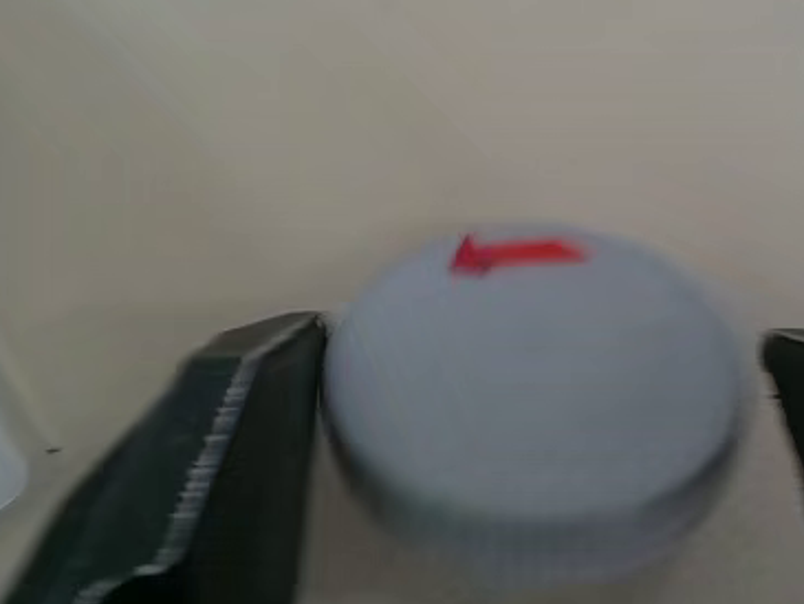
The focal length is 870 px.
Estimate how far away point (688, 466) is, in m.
0.083
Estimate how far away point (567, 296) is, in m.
0.101
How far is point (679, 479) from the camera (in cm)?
8.2
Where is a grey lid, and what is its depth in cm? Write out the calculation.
Pixel: (538, 415)
Opposite edges: (327, 402), (745, 402)
Size in pixels = 745 - 327 = 418 px
True size ≈ 4.4 cm
Distance = focal length · true size / size in pixels = 870 · 4.4 / 418 = 9.2 cm
